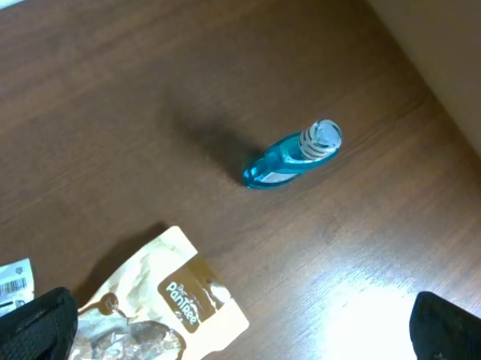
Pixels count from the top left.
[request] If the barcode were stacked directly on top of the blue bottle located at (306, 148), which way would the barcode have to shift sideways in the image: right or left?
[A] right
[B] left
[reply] A
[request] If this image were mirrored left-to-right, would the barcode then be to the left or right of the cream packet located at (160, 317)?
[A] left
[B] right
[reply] B
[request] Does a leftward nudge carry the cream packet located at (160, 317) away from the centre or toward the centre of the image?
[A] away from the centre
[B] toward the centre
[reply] A
